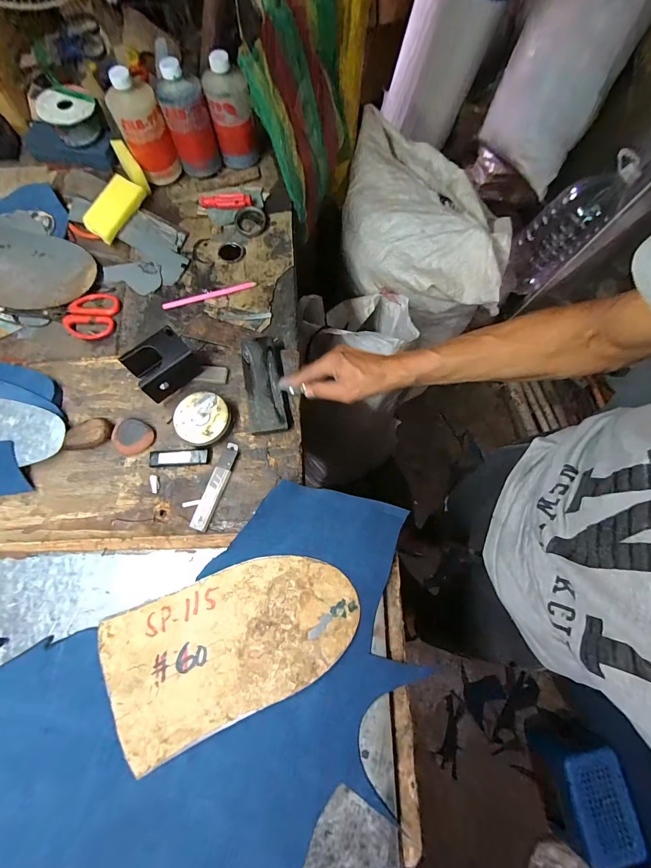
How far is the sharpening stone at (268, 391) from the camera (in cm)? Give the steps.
Opposite edges: (260, 336), (271, 433)
Physical span across the view ≈ 14.1 cm
Span in pixels = sqrt((271 - 260)^2 + (433 - 336)^2) = 98 px
Focal length ≈ 360 px
Distance from the camera = focal length * physical span / span in pixels = 360 * 14.1 / 98 = 51.8 cm
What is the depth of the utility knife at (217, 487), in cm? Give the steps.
Opposite edges: (234, 443), (196, 531)
Physical span across the view ≈ 12.7 cm
Span in pixels = sqrt((234 - 196)^2 + (531 - 443)^2) = 96 px
Distance from the camera = focal length * physical span / span in pixels = 360 * 12.7 / 96 = 47.6 cm
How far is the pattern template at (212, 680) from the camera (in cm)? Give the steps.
Opposite edges: (110, 711), (350, 581)
Physical span across the view ≈ 30.0 cm
Span in pixels = sqrt((350 - 110)^2 + (711 - 581)^2) = 273 px
Distance from the camera = focal length * physical span / span in pixels = 360 * 30.0 / 273 = 39.6 cm
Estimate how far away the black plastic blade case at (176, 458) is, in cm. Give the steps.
Opposite edges: (148, 459), (211, 456)
Physical span across the view ≈ 8.5 cm
Span in pixels = sqrt((211 - 148)^2 + (459 - 456)^2) = 63 px
Distance from the camera = focal length * physical span / span in pixels = 360 * 8.5 / 63 = 48.6 cm
